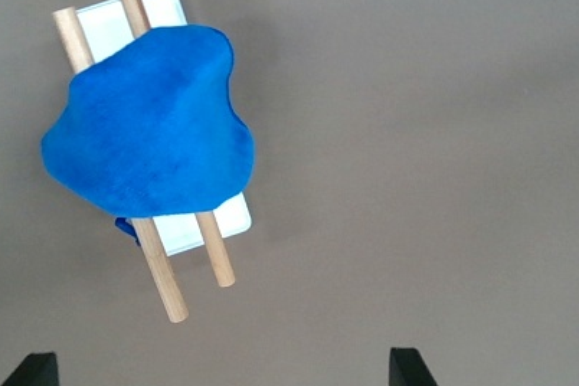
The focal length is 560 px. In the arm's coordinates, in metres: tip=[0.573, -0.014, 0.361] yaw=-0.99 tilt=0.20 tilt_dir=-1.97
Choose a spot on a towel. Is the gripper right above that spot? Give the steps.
Towel: at (154, 133)
Going straight down, the gripper lands at: (207, 145)
Error right in the picture ≈ -0.035 m
Error up in the picture ≈ 0.017 m
Picture right, in the arm's axes = (cos(yaw), sin(yaw)) = (cos(-0.99), sin(-0.99)) = (0.549, -0.836)
Picture up, in the arm's axes = (-sin(yaw), cos(yaw)) = (0.836, 0.549)
Move = error right * picture right + error up * picture up = -0.035 * (0.549, -0.836) + 0.017 * (0.836, 0.549) = (-0.005, 0.039) m
Target = tip + move = (0.573, -0.014) + (-0.005, 0.039) = (0.568, 0.025) m
Distance to move = sqrt((-0.005)^2 + 0.039^2) = 0.039 m
Lined up (within 0.02 m)? 0.039 >= 0.02, so no
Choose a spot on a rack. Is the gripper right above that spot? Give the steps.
Rack: at (160, 270)
Going straight down, the gripper lands at: (207, 145)
Error right in the picture ≈ -0.039 m
Error up in the picture ≈ -0.087 m
Picture right, in the arm's axes = (cos(yaw), sin(yaw)) = (cos(-0.99), sin(-0.99)) = (0.549, -0.836)
Picture up, in the arm's axes = (-sin(yaw), cos(yaw)) = (0.836, 0.549)
Move = error right * picture right + error up * picture up = -0.039 * (0.549, -0.836) + (-0.087) * (0.836, 0.549) = (-0.094, -0.015) m
Target = tip + move = (0.573, -0.014) + (-0.094, -0.015) = (0.479, -0.029) m
Distance to move = sqrt((-0.094)^2 + (-0.015)^2) = 0.095 m
Lined up (within 0.02 m)? 0.095 >= 0.02, so no
